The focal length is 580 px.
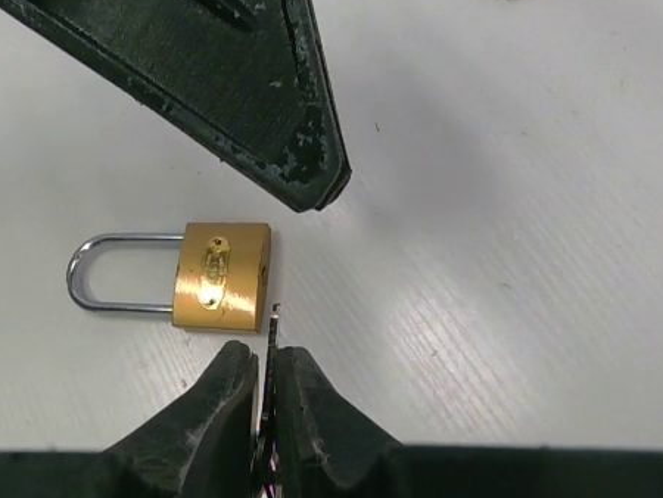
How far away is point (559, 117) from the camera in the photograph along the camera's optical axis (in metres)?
0.31

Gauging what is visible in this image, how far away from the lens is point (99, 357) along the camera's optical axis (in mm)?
300

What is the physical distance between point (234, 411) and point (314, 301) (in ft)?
0.66

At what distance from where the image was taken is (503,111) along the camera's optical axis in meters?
0.31

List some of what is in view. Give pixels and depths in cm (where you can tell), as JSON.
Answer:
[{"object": "brass padlock", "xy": [223, 276], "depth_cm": 28.8}, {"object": "thin key", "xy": [273, 329]}]

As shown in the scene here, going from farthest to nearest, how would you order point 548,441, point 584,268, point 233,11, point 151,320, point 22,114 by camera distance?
point 22,114 → point 151,320 → point 584,268 → point 548,441 → point 233,11

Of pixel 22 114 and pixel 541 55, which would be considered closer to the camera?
pixel 541 55

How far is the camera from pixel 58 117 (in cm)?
35.9

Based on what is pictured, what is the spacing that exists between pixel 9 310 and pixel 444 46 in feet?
0.95

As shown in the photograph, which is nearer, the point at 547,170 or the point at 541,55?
the point at 547,170

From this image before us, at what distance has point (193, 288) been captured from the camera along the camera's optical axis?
0.945 ft

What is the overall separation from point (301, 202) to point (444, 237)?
0.613 ft

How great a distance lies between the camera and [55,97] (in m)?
0.36

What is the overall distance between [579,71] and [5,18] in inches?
14.71

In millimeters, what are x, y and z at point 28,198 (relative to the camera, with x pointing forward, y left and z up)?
(342, 187, 32)

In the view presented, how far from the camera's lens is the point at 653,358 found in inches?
10.36

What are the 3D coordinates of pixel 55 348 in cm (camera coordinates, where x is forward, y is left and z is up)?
(30.6, 15.4, -5.5)

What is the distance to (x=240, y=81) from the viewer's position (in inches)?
4.51
